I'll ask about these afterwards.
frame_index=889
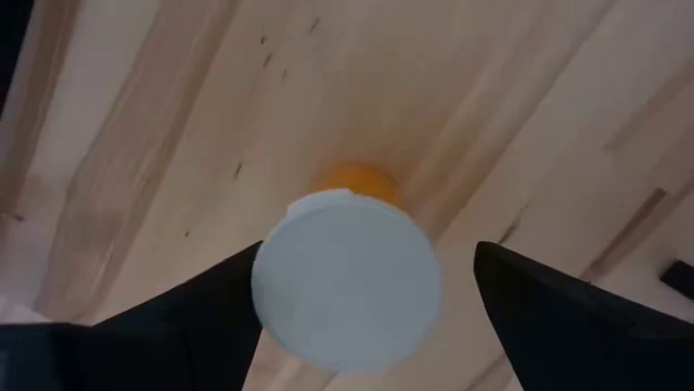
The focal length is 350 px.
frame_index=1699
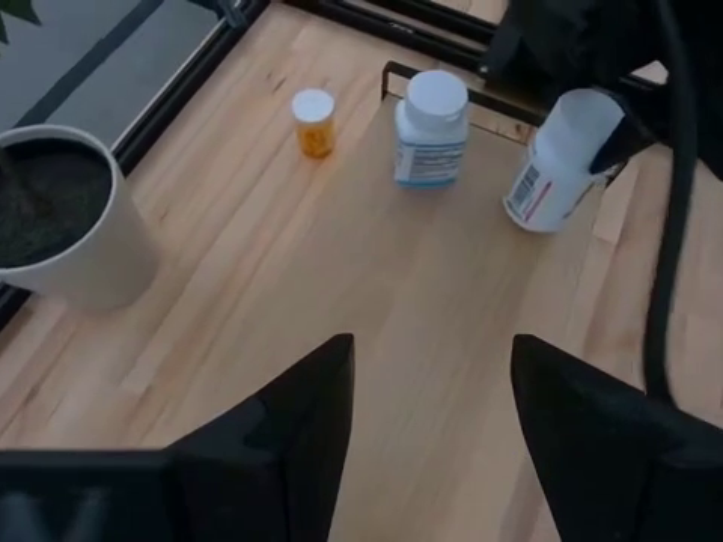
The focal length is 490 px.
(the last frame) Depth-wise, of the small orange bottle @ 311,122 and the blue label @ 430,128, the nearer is the blue label.
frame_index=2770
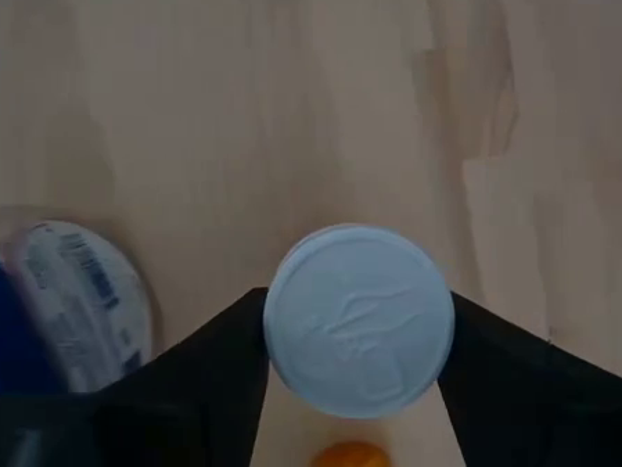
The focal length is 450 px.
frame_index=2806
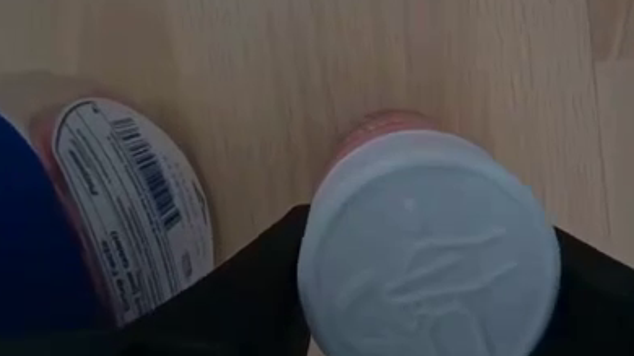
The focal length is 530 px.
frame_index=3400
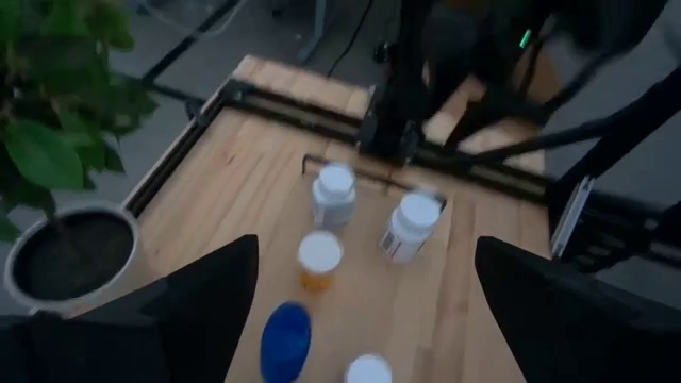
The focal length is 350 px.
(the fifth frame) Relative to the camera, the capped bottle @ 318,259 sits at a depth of 35.2 centimeters.
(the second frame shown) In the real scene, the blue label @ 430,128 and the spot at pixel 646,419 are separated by 27.7 centimeters, point to point.
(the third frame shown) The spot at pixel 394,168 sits 31.3 centimeters from the camera.
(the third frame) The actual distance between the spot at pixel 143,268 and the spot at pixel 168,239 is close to 1.4 centimeters.
